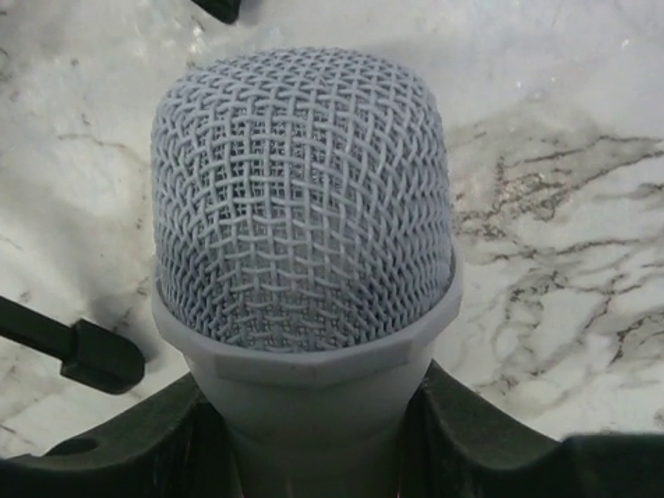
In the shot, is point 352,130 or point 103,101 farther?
point 103,101

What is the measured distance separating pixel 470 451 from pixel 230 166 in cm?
4.5

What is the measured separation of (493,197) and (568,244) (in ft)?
0.078

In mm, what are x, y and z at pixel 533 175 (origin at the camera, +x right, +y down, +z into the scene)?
(49, -18, 132)

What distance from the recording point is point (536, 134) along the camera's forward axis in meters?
0.128

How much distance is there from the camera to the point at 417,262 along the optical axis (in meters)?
0.069

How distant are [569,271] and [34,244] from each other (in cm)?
14.0

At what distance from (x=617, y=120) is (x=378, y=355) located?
0.309ft

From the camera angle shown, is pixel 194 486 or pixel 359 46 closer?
pixel 194 486

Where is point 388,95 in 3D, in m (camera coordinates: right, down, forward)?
(0.007, -0.019, 0.068)

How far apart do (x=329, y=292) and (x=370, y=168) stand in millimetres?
15

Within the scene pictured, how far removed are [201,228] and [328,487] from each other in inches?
1.83

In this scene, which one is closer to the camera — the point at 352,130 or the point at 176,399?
the point at 352,130

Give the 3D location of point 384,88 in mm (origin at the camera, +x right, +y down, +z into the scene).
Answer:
(7, -20, 69)

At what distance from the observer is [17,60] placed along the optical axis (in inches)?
5.03

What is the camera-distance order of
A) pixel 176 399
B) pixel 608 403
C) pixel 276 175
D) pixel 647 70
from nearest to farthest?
pixel 276 175 < pixel 176 399 < pixel 647 70 < pixel 608 403

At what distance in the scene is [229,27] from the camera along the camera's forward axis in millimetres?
123

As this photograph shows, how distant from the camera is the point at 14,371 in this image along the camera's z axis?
0.524 feet

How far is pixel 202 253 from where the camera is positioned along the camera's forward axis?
67 millimetres

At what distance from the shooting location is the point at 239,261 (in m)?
0.066

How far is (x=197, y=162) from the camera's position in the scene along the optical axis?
66mm

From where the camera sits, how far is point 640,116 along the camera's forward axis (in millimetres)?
126

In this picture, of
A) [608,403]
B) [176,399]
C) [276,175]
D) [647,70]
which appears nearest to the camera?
[276,175]
